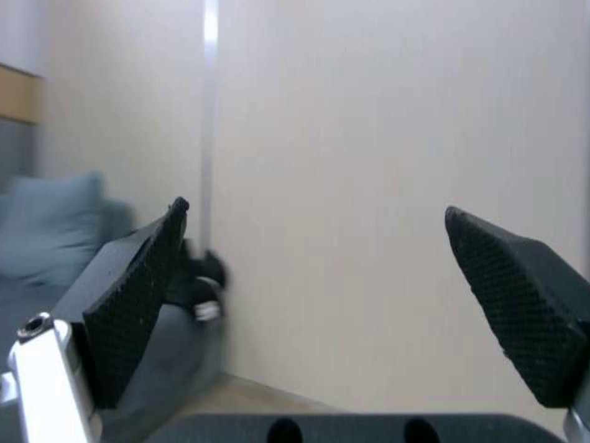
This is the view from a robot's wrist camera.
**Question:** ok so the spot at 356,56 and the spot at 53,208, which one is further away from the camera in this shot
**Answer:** The spot at 53,208

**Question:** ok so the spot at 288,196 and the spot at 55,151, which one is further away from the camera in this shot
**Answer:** The spot at 55,151

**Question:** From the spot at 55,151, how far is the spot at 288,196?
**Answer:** 141 cm

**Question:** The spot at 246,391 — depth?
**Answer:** 116 cm

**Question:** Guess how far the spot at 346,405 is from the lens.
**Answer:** 107 cm

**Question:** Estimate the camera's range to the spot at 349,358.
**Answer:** 106 cm

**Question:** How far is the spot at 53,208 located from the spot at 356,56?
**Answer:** 127 cm

